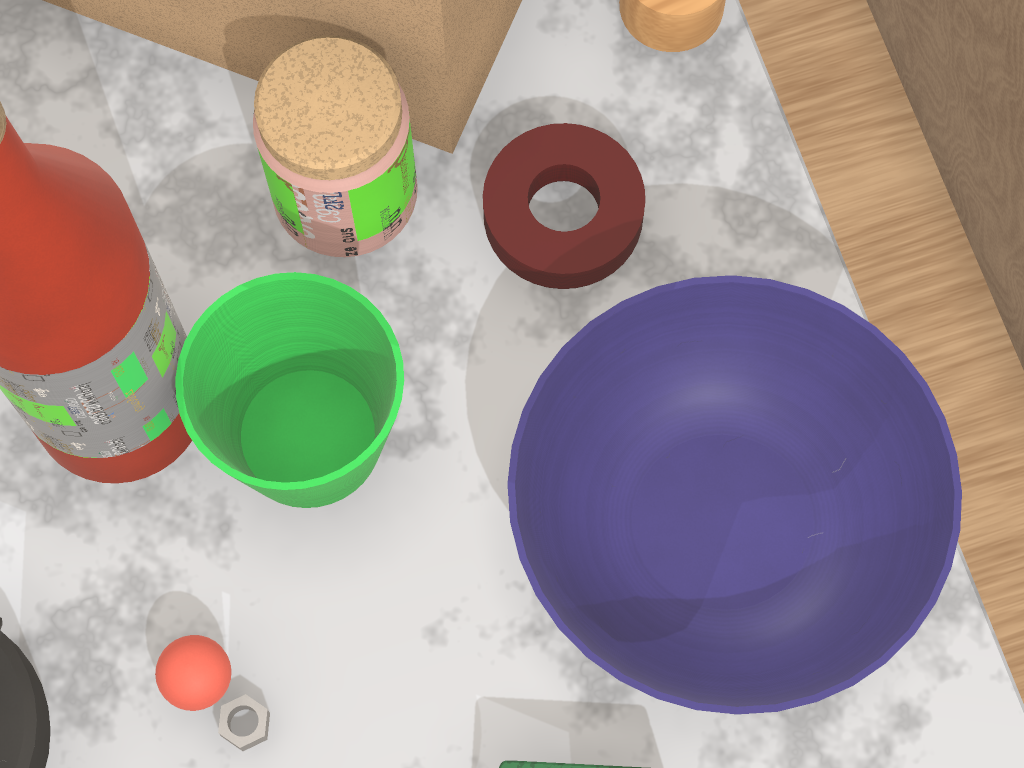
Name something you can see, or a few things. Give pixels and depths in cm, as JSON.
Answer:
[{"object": "nut", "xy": [237, 707], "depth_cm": 90.1}, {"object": "ball", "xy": [193, 672], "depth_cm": 88.3}]

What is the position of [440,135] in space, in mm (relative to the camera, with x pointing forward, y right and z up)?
(972, -32, 111)

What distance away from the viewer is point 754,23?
75.23 inches

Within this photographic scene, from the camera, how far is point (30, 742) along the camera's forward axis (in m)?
0.87

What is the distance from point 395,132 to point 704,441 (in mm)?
189

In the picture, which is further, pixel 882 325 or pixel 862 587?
pixel 882 325

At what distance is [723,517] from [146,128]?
1.034ft

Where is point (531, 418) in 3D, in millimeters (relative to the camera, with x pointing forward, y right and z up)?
(891, 8, -14)

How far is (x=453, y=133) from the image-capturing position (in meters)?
0.97

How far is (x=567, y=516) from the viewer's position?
913 millimetres

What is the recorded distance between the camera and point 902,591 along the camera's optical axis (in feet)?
2.91

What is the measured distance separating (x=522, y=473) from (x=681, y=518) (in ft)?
0.27

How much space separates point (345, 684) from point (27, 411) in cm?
17.6

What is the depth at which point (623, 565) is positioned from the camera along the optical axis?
92.1cm

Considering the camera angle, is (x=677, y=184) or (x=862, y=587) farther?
(x=677, y=184)

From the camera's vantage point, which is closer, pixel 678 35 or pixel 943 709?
pixel 943 709

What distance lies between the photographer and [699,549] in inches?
36.43

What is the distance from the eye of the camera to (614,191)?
37.79 inches
